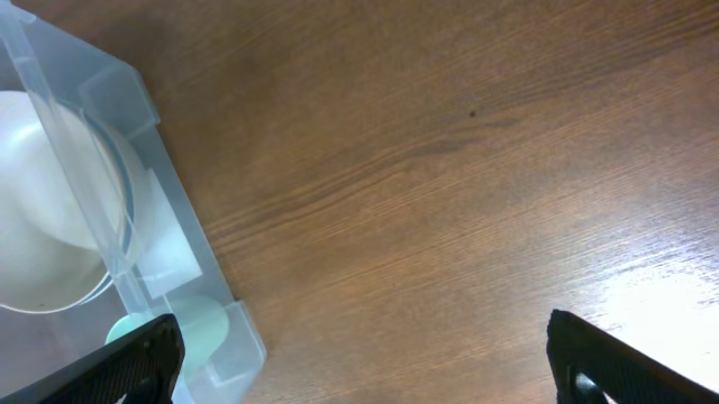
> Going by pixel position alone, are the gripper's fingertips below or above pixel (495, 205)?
Below.
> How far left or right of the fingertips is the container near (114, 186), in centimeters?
Left 19.5 centimetres.
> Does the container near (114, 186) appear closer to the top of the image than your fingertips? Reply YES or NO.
YES.
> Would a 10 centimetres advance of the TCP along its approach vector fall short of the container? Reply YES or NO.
YES.
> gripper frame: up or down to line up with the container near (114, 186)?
Down.
